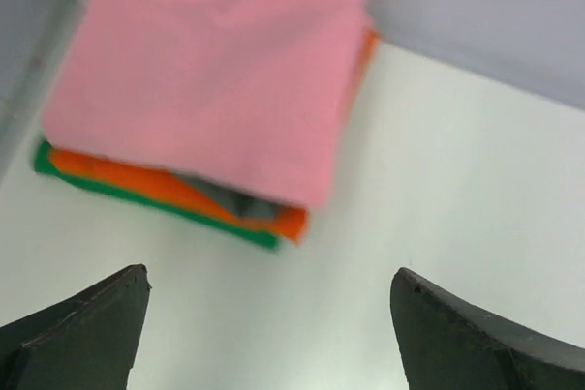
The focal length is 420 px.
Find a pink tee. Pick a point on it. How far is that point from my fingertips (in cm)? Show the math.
Where the fingertips would meet: pixel (264, 279), depth ≈ 14.9 cm
Pink tee: pixel (205, 89), depth ≈ 32.8 cm
Forward = object depth - fingertip depth = 32.8 - 14.9 = 17.9 cm
Right of the fingertips ≈ -4.6 cm
Down from the fingertips ≈ -12.5 cm
Total distance = √(forward² + right² + down²) = √(17.9² + (-4.6)² + (-12.5)²) = 22.3 cm
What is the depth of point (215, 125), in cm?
32.2
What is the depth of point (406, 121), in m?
0.413
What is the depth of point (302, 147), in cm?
32.0
